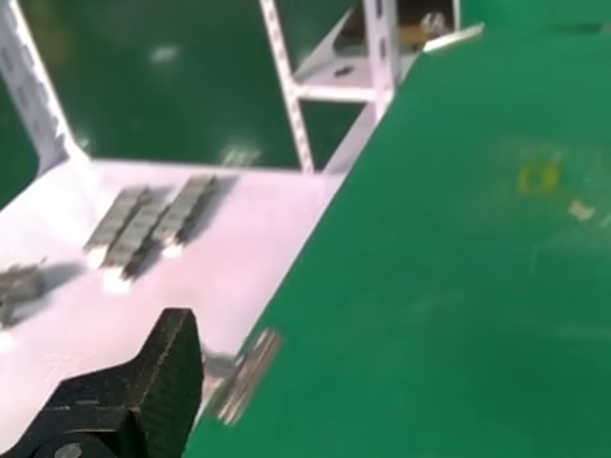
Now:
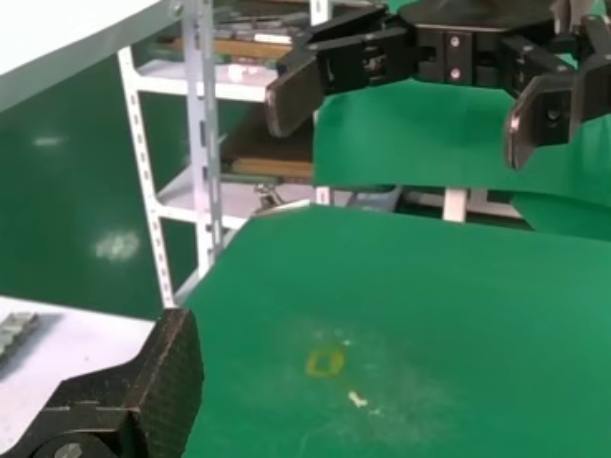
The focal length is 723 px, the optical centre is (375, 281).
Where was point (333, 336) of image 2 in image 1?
[541, 154]
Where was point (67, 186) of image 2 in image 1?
[198, 86]
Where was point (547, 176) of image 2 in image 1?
out of view
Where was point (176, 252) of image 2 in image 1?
[313, 137]
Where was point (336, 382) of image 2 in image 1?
[555, 197]
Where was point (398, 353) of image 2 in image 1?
out of view
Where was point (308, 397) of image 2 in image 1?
[526, 214]
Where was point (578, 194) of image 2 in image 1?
out of view
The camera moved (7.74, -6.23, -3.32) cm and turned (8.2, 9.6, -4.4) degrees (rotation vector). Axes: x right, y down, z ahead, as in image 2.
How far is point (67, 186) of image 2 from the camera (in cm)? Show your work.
Match in image 1: (198, 86)
Lens distortion: small
Without the rotation = (198, 86) rotated by (-8.2, -9.6, 4.4) degrees = (83, 168)
Disparity in y = 168 - 186 = -18 px
Pixels from centre = 168 - 281 = -113 px
Depth = (focal length × move down - pixels from centre × move ahead) / disparity = (723 × (-6.23) - (-113) × (-3.32)) / (-18) = (-4504.29 - 375.16) / (-18) = -4879.45 / (-18) = 271.1 cm
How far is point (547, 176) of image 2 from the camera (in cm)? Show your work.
Match in image 1: out of view, so can't triangulate
Depth by eye ≈ 138.5 cm
